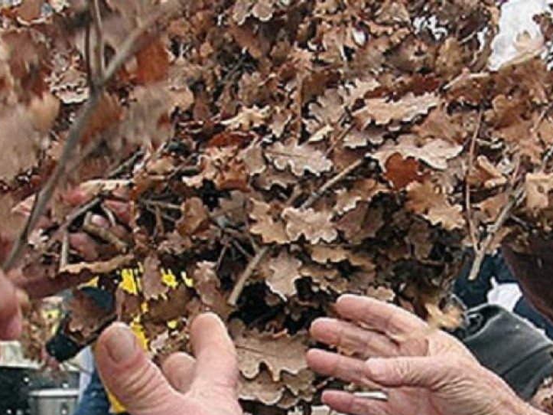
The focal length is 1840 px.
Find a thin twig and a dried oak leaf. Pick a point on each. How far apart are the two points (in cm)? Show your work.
Thin twig: at (521, 191), depth ≈ 154.7 cm
Dried oak leaf: at (421, 152), depth ≈ 151.5 cm
Gap in the image plane ≈ 9.2 cm
Depth gap = 154.7 − 151.5 = 3.2 cm
Total distance = √(gap in the image plane² + depth gap²) = √(9.2² + 3.2²) = 9.7 cm
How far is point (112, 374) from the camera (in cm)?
132.4
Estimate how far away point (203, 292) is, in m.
1.495
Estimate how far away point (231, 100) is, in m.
1.577
